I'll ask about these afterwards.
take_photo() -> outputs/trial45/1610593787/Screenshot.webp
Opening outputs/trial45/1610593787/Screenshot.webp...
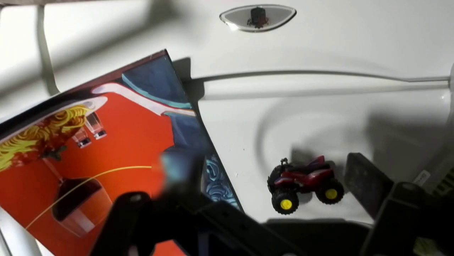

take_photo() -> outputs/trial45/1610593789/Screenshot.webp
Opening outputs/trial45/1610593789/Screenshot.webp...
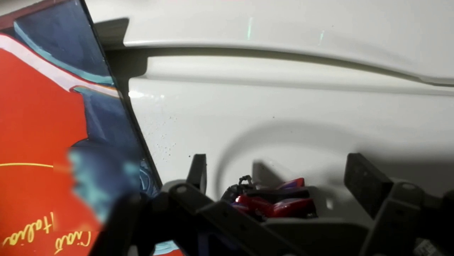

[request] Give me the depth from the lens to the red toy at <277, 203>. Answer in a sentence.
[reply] Looking through the camera, the red toy at <277, 203> is about 0.224 m away.
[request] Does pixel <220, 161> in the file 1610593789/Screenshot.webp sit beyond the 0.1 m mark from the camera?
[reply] Yes
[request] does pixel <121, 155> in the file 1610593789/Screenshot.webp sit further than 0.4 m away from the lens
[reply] No
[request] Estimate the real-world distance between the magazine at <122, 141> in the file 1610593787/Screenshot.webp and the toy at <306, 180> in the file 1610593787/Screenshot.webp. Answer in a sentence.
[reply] The estimated distance from the toy at <306, 180> in the file 1610593787/Screenshot.webp to the magazine at <122, 141> in the file 1610593787/Screenshot.webp is 0.235 m.
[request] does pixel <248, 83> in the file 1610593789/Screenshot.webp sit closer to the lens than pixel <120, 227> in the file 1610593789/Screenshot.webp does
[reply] No
